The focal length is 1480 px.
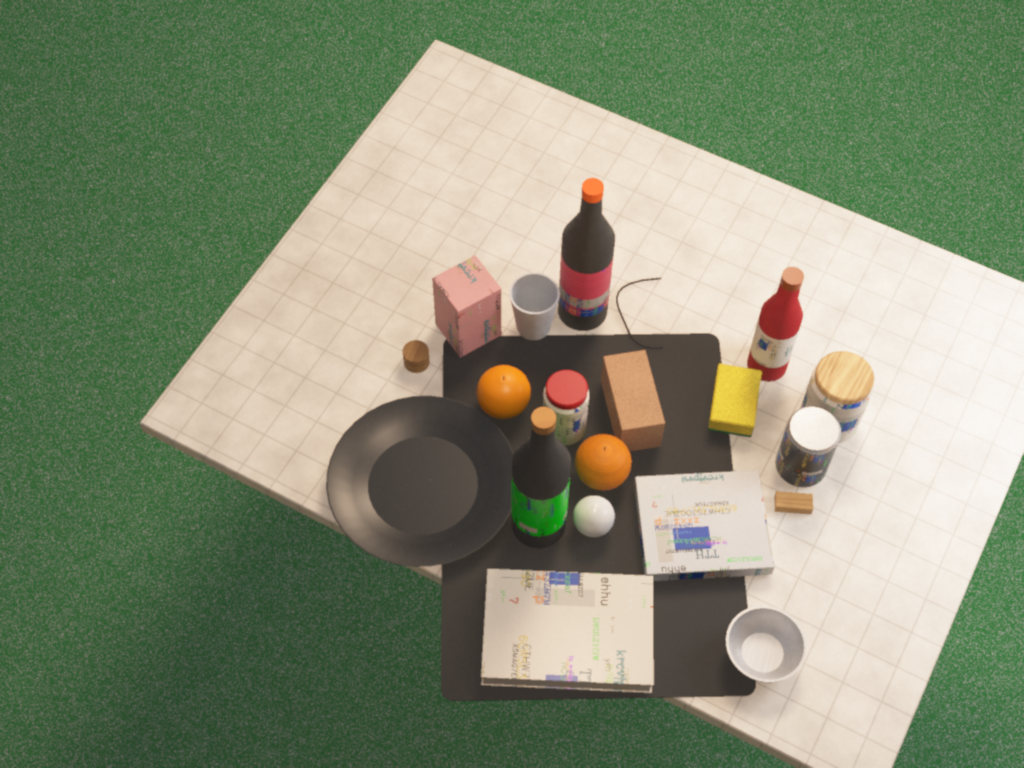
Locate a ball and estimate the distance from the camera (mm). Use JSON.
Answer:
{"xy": [593, 516], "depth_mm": 2014}

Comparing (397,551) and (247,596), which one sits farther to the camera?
(247,596)

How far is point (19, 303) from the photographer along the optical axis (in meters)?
3.153

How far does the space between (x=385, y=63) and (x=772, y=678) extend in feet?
6.705

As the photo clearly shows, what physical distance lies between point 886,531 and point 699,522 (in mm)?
265

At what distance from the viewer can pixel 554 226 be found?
2.332 m

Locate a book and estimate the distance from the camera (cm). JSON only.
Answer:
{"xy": [568, 631], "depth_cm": 195.3}

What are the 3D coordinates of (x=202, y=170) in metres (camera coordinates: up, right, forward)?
(0.481, -0.697, 3.339)

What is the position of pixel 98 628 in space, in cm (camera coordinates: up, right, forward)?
(-45.9, -77.6, 278.2)

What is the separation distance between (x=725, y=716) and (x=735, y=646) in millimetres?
93

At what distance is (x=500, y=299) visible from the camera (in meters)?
2.142

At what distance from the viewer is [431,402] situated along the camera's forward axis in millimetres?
2142

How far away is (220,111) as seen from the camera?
3.428 metres

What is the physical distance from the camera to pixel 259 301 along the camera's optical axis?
225.7cm

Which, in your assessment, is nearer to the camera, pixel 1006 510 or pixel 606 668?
pixel 606 668

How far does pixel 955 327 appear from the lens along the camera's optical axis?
224.0 cm

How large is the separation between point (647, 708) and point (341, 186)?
1100mm

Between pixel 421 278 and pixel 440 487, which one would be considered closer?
pixel 440 487

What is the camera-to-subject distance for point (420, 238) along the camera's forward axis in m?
2.319
